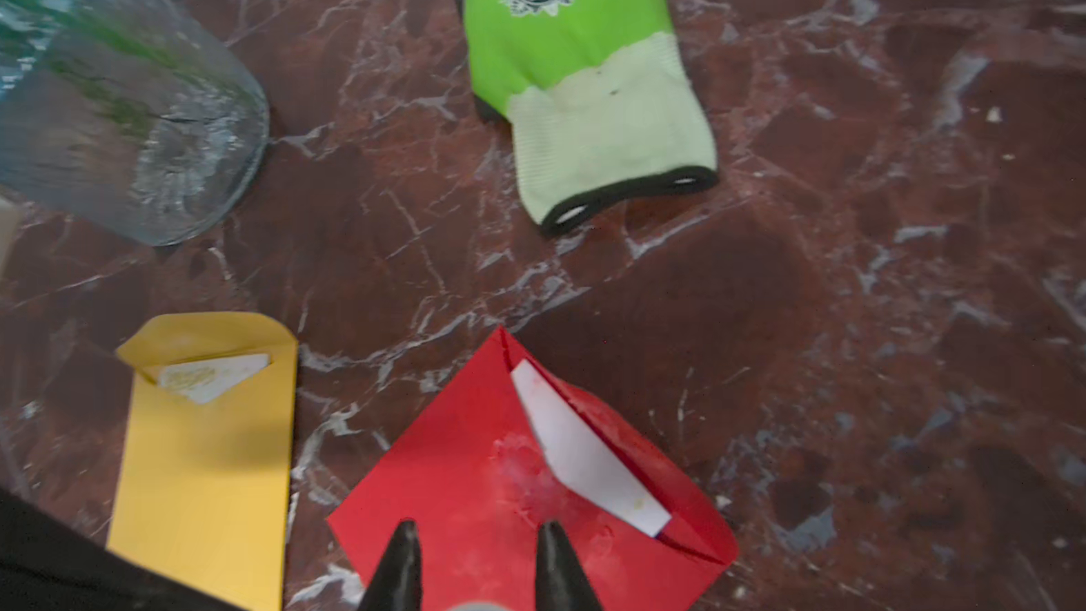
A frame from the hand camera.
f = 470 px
Query: If the image is split into two equal columns numbered 0 and 1 from the left, which holds the small yellow envelope at 198,526, column 1 or column 0?
Result: column 0
Query: To approach the small yellow envelope at 198,526 from the side away from the red envelope at 465,477, do I come in from the right or left, in the camera view?
Result: left
